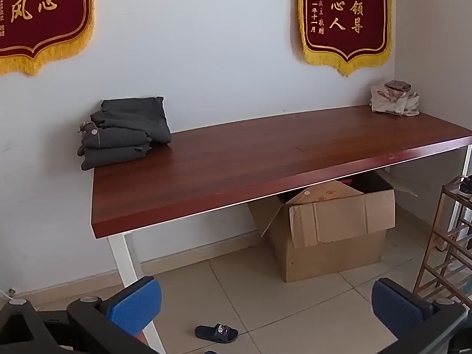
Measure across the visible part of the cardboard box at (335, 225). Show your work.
Real size ≈ 70.2 cm
Edges: (270, 241), (395, 211)
Apparent size = √((395 - 270)² + (241 - 211)²) = 129 px
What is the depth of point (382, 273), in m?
1.843
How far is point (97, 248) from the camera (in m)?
1.689
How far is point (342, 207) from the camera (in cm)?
160.9
